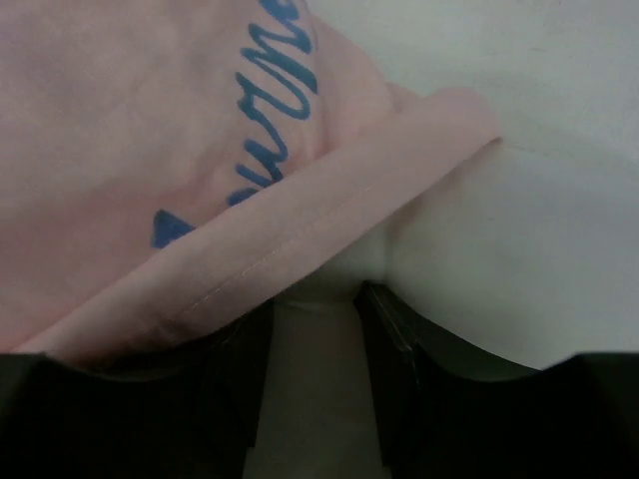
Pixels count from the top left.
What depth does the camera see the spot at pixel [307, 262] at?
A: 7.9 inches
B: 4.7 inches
B
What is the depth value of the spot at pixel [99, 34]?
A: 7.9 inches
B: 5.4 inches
B
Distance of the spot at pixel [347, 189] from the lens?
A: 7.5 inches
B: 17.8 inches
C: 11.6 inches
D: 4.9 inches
D
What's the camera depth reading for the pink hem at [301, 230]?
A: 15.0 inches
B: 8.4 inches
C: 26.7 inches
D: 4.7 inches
D
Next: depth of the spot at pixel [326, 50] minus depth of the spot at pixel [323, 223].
0.9 inches
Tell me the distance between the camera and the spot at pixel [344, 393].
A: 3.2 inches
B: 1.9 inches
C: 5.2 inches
C
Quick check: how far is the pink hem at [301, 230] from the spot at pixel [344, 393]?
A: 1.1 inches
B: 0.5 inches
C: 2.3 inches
C
